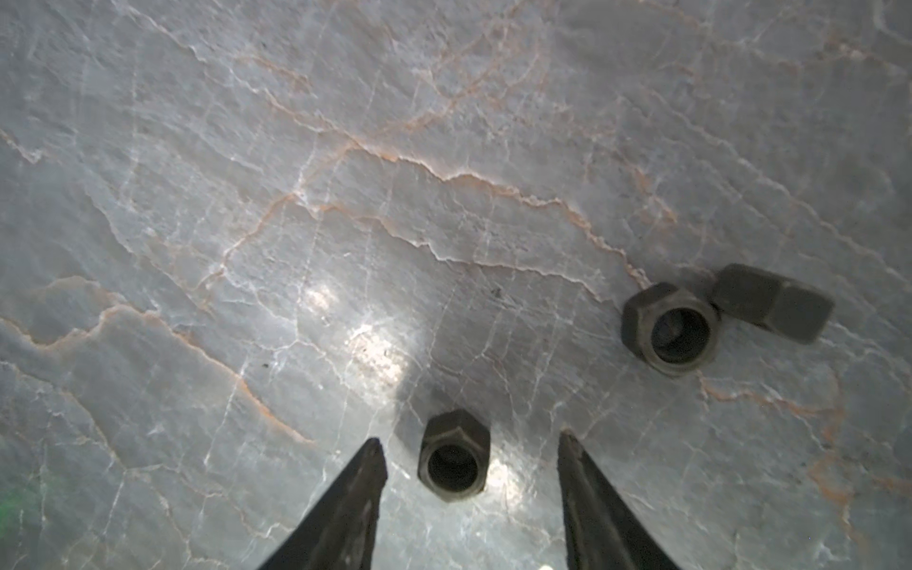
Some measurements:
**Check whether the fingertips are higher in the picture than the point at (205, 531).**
Yes.

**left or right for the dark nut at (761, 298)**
The answer is right.

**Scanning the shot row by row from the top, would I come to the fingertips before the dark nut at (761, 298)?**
No.

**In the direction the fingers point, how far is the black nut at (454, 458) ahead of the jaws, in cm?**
Close to 0.5 centimeters.

